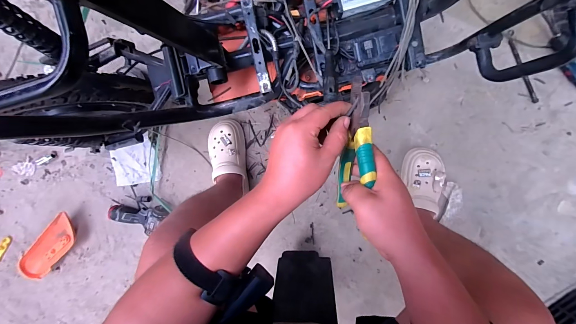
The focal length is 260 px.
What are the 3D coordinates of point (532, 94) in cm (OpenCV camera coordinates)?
(70.8, -19.7, 74.9)

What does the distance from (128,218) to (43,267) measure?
39.4cm

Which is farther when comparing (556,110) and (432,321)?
(556,110)

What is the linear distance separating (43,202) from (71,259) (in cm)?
22.9

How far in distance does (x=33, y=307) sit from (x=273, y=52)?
1311 mm

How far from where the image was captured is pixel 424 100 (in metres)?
0.78

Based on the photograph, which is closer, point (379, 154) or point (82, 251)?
point (379, 154)

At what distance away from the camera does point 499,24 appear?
370mm

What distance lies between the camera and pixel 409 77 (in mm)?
774

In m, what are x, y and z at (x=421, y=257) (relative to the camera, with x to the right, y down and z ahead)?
(0.133, 0.095, 0.257)

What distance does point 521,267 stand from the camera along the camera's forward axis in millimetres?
819

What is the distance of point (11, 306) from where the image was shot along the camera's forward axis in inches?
39.16

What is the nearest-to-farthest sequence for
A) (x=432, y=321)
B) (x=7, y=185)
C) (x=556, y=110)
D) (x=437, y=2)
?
1. (x=432, y=321)
2. (x=437, y=2)
3. (x=556, y=110)
4. (x=7, y=185)

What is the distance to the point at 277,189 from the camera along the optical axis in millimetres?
283

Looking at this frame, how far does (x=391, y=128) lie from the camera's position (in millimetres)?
799

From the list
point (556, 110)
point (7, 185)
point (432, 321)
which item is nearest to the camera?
point (432, 321)

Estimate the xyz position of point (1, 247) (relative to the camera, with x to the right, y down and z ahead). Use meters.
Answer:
(-1.041, 0.312, 0.938)

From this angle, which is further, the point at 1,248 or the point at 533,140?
the point at 1,248

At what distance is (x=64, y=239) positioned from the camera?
938mm

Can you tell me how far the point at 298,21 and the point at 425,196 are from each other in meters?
0.57

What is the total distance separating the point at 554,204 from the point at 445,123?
42.9cm

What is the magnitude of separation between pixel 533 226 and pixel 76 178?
1532 millimetres

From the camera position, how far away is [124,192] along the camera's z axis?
91.1 centimetres
